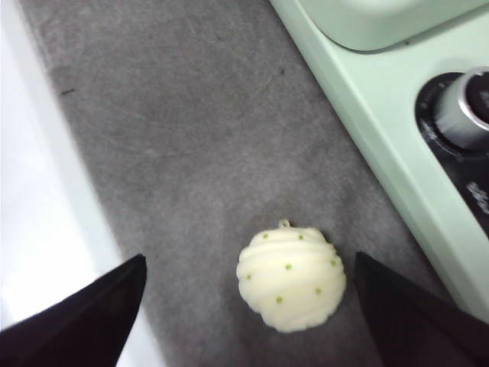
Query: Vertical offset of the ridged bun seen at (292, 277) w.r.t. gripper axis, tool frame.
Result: You need 0.032m down.
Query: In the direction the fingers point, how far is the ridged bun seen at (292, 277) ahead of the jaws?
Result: I'd say 0.036m.
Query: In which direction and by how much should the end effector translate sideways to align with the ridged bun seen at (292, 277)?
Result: Approximately 0.019m right.
